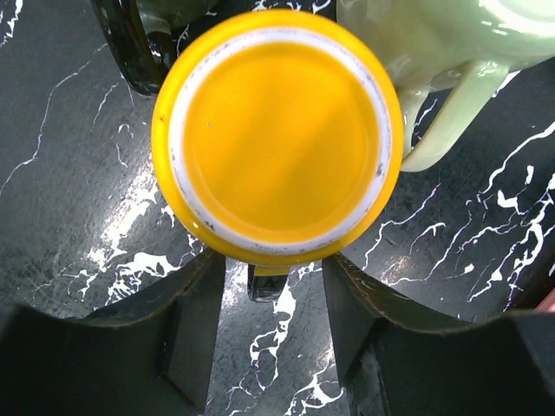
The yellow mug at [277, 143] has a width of 8 cm.
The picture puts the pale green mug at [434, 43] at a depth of 12 cm.
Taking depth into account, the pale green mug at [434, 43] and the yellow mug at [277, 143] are 7 cm apart.
